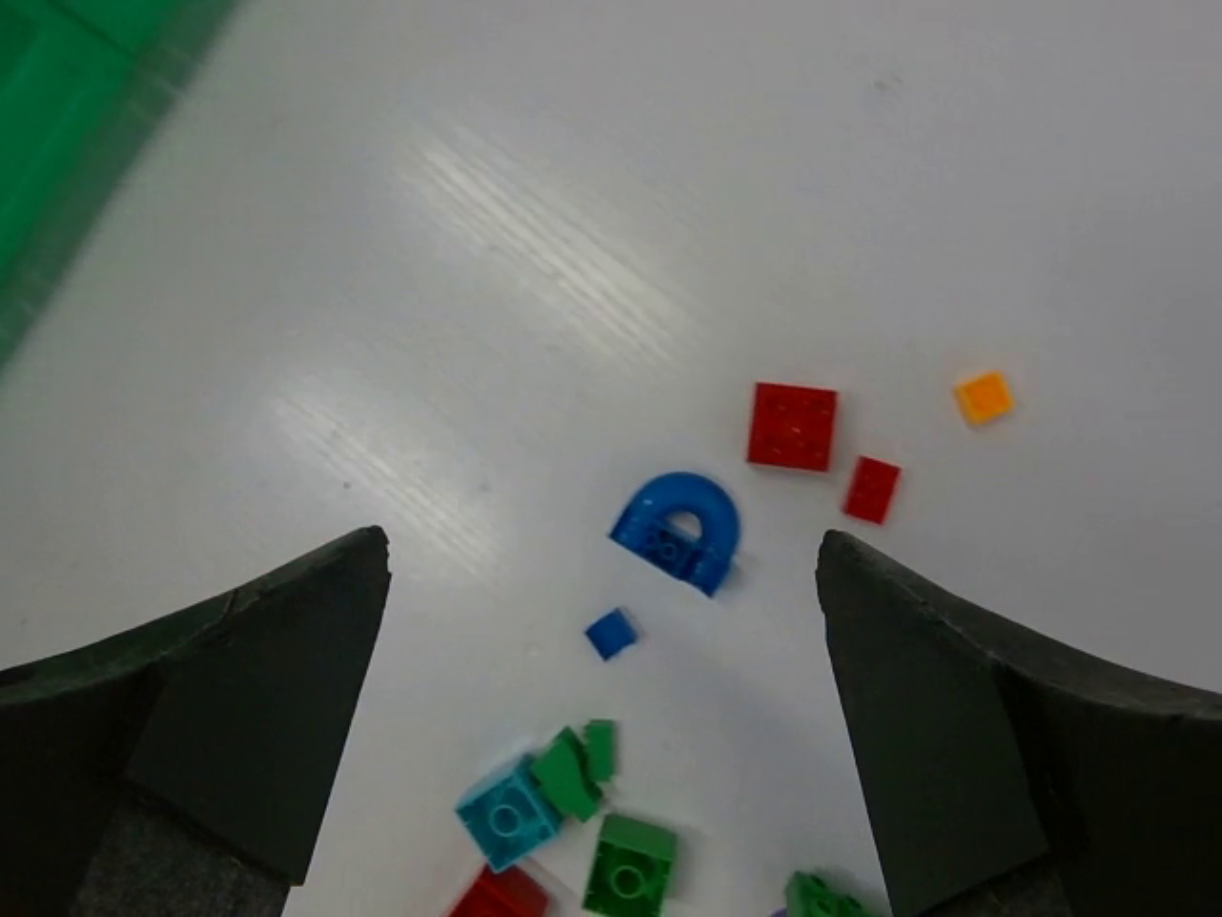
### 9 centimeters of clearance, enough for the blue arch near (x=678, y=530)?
Yep.

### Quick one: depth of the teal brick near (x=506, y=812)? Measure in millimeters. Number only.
306

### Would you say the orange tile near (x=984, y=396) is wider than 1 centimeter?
Yep.

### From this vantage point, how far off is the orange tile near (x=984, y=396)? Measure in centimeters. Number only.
29

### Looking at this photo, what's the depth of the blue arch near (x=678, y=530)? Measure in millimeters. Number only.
304

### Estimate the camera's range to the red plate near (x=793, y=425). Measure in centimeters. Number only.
29

